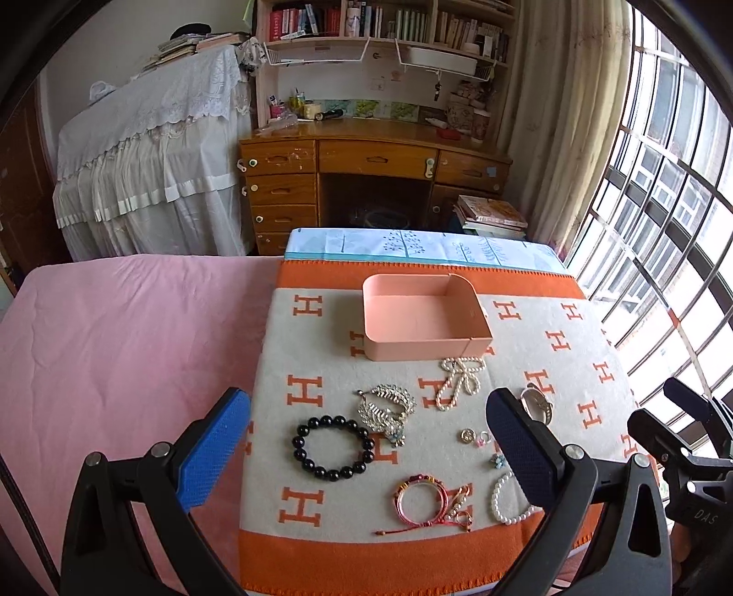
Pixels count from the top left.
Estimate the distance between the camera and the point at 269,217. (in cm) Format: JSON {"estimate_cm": 124.2}
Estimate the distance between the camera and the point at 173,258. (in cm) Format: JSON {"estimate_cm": 69.6}
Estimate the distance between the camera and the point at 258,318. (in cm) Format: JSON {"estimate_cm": 57.8}
